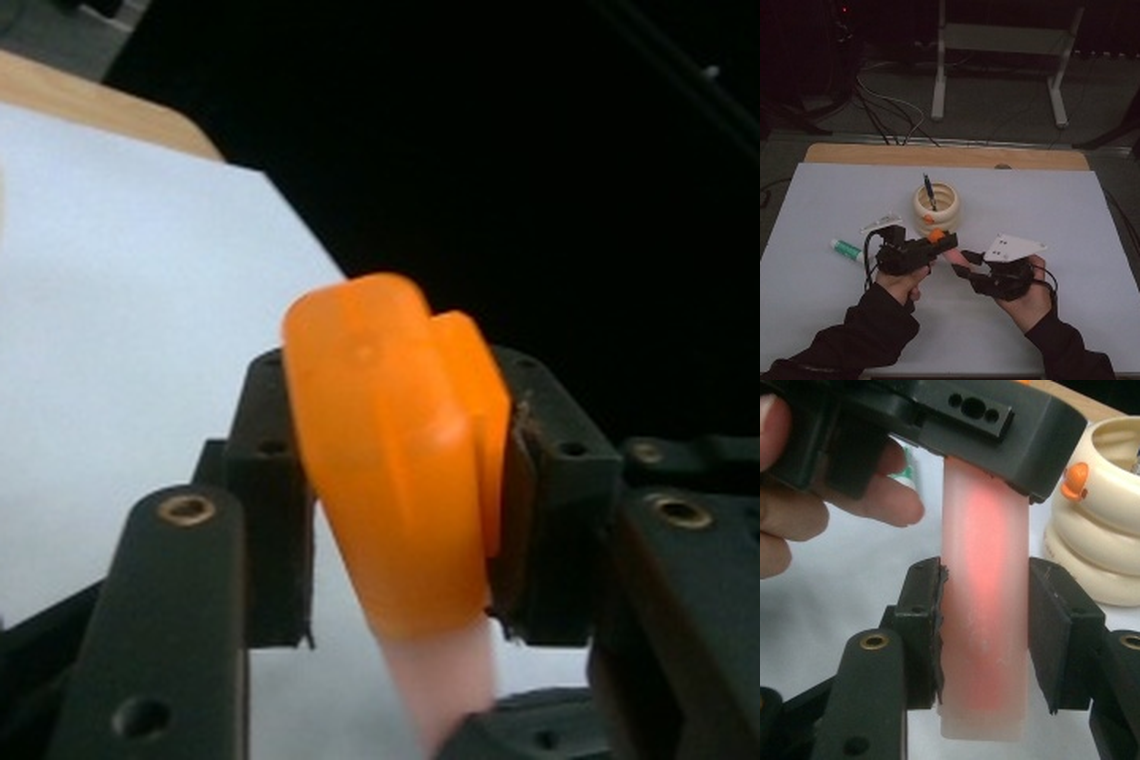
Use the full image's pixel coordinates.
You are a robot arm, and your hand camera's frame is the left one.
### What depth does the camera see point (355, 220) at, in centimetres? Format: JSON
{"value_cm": 127.6}

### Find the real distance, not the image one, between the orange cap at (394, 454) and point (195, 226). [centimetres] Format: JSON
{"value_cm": 39.2}

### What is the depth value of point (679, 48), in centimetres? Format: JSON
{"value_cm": 104.6}

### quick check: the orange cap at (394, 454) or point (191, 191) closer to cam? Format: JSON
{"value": "orange cap at (394, 454)"}

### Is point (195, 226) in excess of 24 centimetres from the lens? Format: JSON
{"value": true}

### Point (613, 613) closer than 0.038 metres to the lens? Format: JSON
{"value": false}

